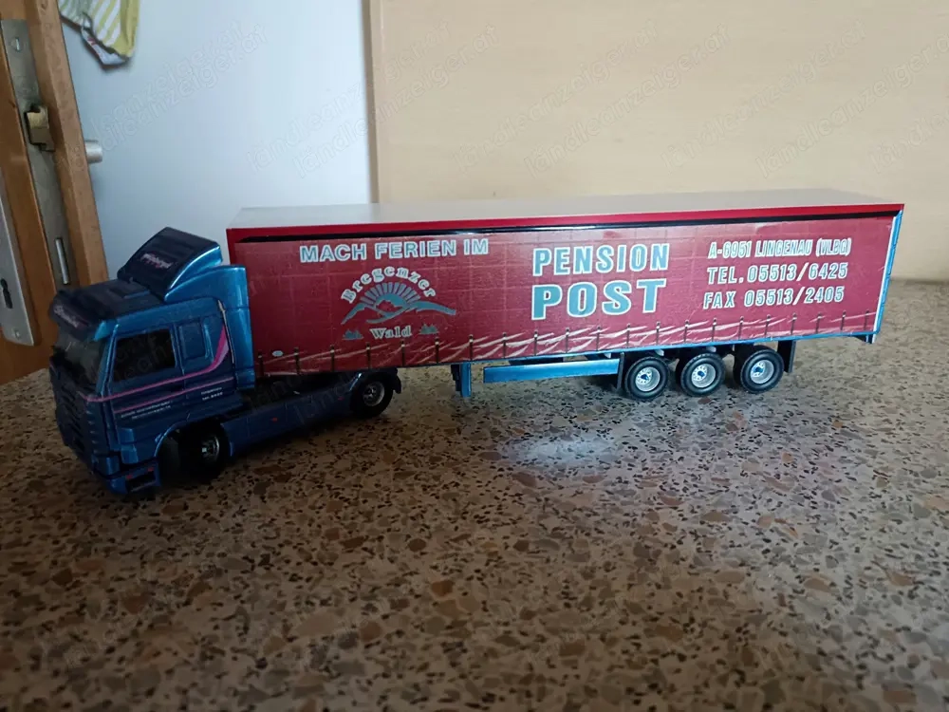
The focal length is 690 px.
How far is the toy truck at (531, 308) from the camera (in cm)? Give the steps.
Endpoints: (50, 375), (899, 237)
True span ≈ 37.6 cm
Apparent span = sqrt((899 - 50)^2 + (375 - 237)^2) = 860 px
Distance = focal length * true span / apparent span = 690 * 37.6 / 860 = 30.2 cm
